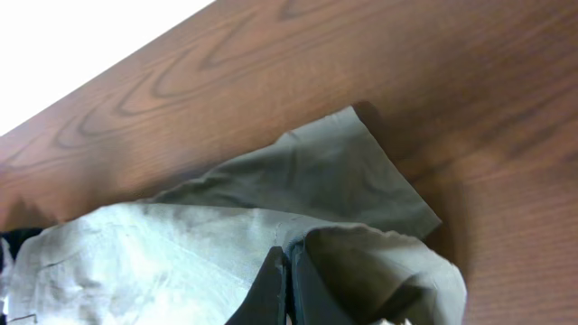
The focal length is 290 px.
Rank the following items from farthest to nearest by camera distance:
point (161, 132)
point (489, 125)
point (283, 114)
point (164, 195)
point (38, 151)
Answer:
point (38, 151) → point (161, 132) → point (164, 195) → point (283, 114) → point (489, 125)

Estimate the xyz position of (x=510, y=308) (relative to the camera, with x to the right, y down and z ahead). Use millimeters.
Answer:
(162, 106, 209)

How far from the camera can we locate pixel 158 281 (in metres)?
0.347

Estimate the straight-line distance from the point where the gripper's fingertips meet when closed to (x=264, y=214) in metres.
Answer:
0.213

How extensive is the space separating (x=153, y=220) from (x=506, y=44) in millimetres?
401

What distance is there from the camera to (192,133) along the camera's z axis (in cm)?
40.2

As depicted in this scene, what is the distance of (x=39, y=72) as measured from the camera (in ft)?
1.775

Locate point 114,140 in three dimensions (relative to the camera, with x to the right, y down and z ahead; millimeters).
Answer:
(-288, -35, 487)

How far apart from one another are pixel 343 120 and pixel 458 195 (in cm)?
12.4

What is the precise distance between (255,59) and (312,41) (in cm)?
8.0

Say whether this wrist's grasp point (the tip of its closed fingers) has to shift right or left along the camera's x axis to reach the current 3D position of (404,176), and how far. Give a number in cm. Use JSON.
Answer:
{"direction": "right", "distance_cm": 10.6}

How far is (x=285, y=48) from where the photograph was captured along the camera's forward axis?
358mm

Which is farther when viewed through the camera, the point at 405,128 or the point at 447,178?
the point at 405,128

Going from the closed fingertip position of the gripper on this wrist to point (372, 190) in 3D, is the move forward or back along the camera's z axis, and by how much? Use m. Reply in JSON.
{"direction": "forward", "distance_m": 0.176}

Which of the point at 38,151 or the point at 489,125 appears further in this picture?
the point at 38,151

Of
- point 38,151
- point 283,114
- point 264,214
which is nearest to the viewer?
point 264,214

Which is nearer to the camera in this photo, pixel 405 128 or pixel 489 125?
pixel 489 125

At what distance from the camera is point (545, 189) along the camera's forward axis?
214 mm

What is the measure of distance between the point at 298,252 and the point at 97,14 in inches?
20.61

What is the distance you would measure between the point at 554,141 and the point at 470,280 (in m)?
0.122

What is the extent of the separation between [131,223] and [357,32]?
1.160 feet

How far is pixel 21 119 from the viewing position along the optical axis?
26.59 inches

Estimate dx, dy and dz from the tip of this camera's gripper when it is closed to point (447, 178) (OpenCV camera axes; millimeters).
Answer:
(136, -20, 151)

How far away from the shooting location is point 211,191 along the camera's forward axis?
1.151 ft

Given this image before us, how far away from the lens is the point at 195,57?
434mm

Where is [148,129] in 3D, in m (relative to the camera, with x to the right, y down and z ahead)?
(-0.212, -0.049, 0.449)

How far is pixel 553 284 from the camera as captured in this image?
201mm
